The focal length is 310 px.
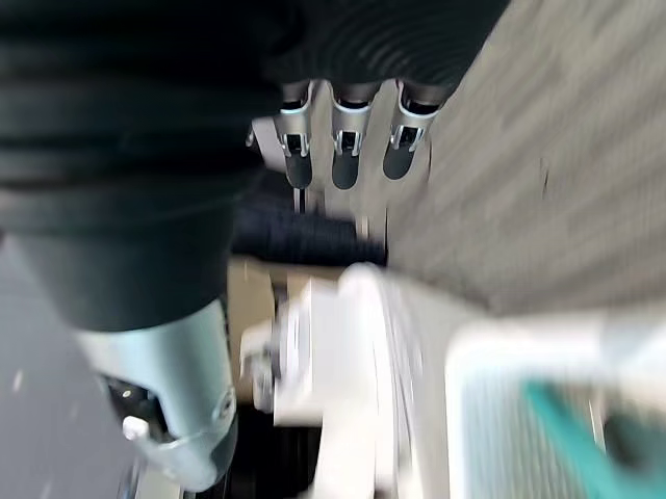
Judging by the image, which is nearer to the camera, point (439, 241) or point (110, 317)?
point (110, 317)

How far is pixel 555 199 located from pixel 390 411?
601mm

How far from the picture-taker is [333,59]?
2.36 inches

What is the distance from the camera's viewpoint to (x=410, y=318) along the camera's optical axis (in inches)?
25.27

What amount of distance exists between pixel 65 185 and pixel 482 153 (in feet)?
3.489

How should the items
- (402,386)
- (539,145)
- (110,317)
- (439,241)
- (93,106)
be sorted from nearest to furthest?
(93,106), (110,317), (402,386), (539,145), (439,241)

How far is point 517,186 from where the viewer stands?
0.812 m

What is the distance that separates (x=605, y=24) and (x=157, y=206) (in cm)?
97.4

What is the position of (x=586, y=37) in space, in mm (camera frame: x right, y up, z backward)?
(572, 490, -672)

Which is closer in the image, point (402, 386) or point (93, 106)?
point (93, 106)

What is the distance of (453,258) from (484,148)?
0.342 meters

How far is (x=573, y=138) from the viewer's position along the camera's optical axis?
2.256ft

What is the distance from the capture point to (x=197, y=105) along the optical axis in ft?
0.171

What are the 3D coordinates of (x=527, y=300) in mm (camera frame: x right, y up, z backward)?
(494, -96, -768)

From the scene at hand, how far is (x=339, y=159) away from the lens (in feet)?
0.590

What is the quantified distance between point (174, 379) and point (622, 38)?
0.944m

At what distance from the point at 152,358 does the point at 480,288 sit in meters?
0.951

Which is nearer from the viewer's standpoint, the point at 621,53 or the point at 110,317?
the point at 110,317

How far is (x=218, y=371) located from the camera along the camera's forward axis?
0.432 feet

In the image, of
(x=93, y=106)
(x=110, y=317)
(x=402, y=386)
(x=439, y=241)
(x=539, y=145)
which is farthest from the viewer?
(x=439, y=241)

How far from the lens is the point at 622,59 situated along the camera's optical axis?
603mm

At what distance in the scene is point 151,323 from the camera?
0.277ft

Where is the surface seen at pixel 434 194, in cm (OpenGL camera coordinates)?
(39.7, 24.2, -113.6)
